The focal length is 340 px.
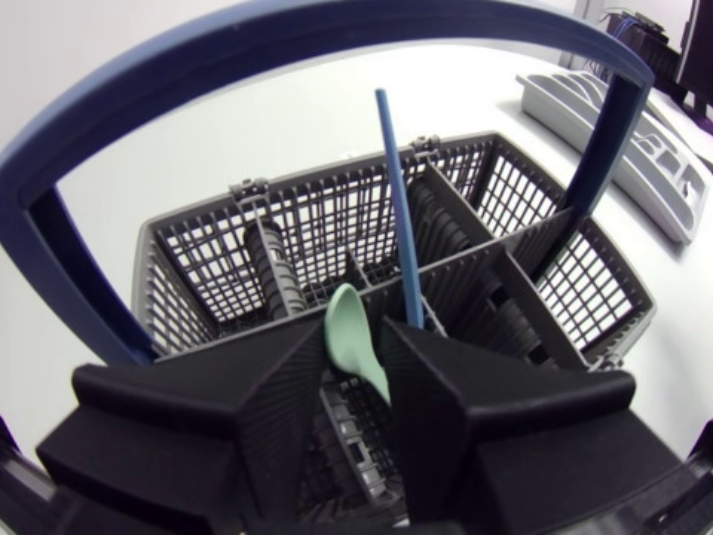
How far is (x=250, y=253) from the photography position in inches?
6.53

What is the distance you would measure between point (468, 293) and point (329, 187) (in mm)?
90

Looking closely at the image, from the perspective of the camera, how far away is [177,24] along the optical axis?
0.34 m

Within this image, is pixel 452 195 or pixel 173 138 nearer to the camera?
pixel 452 195

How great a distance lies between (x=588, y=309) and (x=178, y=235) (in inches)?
9.05

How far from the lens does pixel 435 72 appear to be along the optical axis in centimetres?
51.7

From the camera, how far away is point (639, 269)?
27.6 cm

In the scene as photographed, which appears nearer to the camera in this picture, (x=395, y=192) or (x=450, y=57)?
(x=395, y=192)

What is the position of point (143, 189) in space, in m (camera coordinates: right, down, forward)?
(-0.244, -0.085, 0.322)

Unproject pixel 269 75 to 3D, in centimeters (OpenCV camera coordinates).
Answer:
(-14.7, -32.2, 48.7)

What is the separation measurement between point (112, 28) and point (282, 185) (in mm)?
419

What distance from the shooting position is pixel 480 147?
0.631 ft

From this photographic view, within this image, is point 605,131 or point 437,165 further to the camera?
point 437,165

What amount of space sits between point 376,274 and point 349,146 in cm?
18.8

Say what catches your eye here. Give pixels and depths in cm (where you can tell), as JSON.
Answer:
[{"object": "green spoon", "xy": [357, 342]}, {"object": "upright blue stick", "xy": [400, 207], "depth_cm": 10.6}]

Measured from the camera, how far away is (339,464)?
0.361 ft

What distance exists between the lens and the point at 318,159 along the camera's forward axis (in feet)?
1.16

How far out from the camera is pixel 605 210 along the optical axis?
12.91 inches
